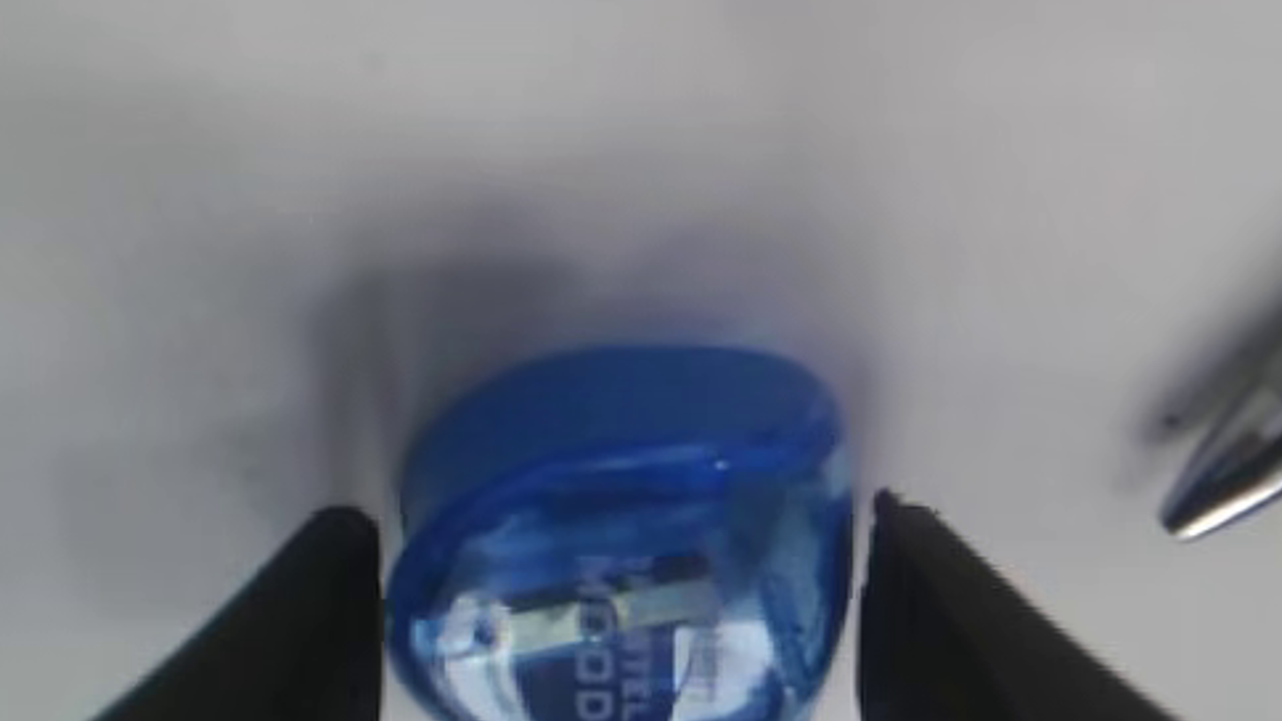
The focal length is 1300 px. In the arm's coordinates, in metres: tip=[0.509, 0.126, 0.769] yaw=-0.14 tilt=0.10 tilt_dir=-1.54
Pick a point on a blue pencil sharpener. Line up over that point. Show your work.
Blue pencil sharpener: pixel (623, 573)
Where the gripper would land: (623, 600)
Offset right in the image ≈ 0.000 m
Offset up in the image ≈ 0.012 m
Image right, in the arm's axes = (cos(yaw), sin(yaw)) = (cos(-0.14), sin(-0.14)) = (0.990, -0.140)
Image up, in the arm's axes = (-sin(yaw), cos(yaw)) = (0.140, 0.990)
Move = offset right * image right + offset up * image up = 0.000 * (0.990, -0.140) + 0.012 * (0.140, 0.990) = (0.002, 0.012) m
New position = tip + move = (0.509, 0.126) + (0.002, 0.012) = (0.511, 0.138) m
Distance to move = sqrt(0.002^2 + 0.012^2) = 0.012 m
Lined up before the move (within 0.02 m)? 0.012 < 0.02, so yes
